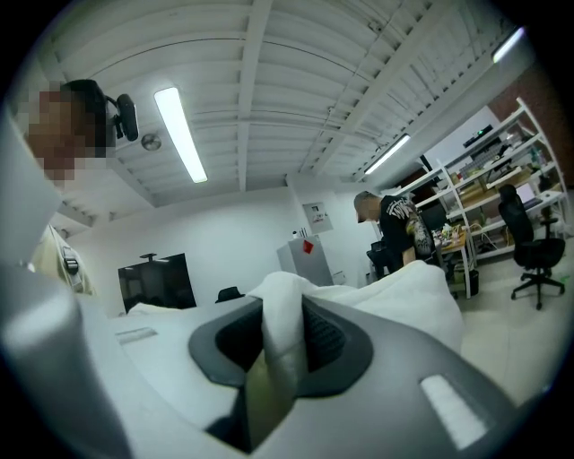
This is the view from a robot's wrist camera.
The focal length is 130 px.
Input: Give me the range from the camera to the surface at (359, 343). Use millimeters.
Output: 53 mm
